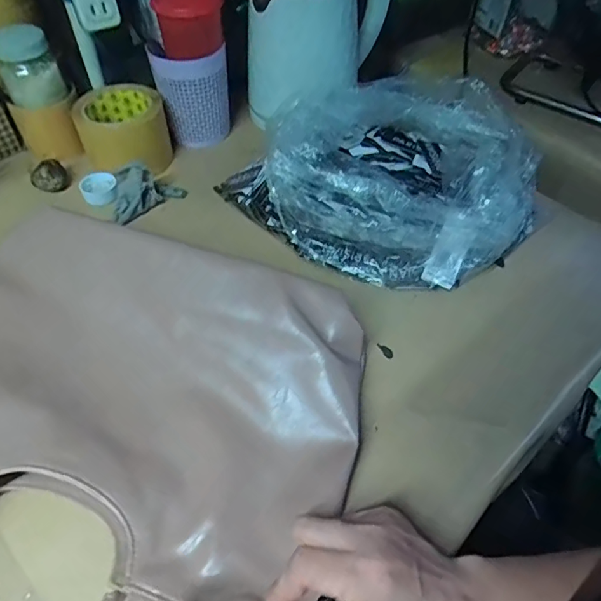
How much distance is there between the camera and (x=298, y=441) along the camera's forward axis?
1.238 ft

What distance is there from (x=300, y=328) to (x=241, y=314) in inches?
2.00

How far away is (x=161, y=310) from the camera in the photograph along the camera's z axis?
0.42m

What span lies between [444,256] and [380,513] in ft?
0.87

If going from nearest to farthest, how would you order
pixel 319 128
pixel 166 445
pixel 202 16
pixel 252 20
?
pixel 166 445, pixel 319 128, pixel 202 16, pixel 252 20

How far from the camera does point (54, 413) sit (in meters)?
0.37

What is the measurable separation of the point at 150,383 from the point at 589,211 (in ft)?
2.30

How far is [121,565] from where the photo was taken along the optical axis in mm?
327

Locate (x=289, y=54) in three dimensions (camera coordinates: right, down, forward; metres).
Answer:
(-0.013, -0.288, 0.586)

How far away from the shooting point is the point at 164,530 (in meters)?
0.34

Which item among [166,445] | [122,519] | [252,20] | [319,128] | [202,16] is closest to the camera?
[122,519]

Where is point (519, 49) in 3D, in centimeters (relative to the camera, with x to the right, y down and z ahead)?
(38.0, -43.6, 87.1)

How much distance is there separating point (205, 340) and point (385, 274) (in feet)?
0.64

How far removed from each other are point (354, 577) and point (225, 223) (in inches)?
15.93

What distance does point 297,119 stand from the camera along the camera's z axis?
466 mm

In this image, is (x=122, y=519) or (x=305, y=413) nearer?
(x=122, y=519)

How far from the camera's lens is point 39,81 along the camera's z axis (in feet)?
1.87

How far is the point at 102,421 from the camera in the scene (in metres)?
0.38

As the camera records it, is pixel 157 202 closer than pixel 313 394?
No

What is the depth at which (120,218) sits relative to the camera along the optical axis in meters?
0.56

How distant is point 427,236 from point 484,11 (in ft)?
1.89

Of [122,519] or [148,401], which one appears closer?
[122,519]

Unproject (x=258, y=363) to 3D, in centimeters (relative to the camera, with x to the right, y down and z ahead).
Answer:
(-3.3, 5.0, 40.2)
